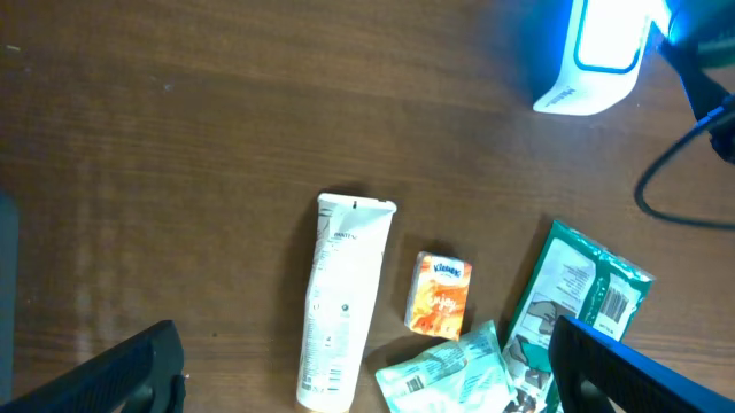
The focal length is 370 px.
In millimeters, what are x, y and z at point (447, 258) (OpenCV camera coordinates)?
(76, 50, 364)

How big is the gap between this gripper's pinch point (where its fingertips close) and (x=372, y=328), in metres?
0.287

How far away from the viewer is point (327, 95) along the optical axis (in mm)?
378

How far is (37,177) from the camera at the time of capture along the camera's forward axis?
322mm

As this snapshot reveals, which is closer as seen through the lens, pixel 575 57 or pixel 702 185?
pixel 575 57

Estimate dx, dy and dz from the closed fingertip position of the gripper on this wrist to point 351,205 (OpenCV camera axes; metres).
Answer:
(-0.015, -0.035, 0.259)

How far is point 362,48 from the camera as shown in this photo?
38.9 cm

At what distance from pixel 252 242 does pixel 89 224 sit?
141mm

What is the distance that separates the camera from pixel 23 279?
31.4 centimetres

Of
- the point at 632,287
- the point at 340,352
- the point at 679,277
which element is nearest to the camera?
the point at 340,352

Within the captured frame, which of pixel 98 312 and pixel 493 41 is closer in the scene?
pixel 98 312

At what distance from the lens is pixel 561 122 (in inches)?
16.88

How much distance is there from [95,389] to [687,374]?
1.925 feet

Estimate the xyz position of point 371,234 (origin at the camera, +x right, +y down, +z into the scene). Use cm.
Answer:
(0.2, 2.5, 34.0)

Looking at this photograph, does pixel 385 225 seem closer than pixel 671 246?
Yes

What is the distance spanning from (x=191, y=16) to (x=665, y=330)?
2.041 ft

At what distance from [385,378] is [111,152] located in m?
0.327

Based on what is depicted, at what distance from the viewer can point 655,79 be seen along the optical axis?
18.11 inches

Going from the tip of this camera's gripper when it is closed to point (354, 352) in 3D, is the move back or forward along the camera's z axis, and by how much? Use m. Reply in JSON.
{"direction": "forward", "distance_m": 0.231}

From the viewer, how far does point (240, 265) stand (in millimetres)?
349

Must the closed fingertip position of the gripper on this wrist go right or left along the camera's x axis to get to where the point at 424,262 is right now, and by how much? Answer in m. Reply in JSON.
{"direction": "right", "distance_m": 0.054}

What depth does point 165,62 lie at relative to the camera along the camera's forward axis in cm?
35.0

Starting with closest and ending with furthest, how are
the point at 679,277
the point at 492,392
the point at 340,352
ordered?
the point at 340,352
the point at 492,392
the point at 679,277

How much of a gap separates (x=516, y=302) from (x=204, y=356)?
1.038ft

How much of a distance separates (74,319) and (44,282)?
40mm

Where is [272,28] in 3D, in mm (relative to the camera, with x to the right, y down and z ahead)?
(-96, -180, 372)

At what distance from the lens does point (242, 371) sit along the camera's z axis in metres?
0.343
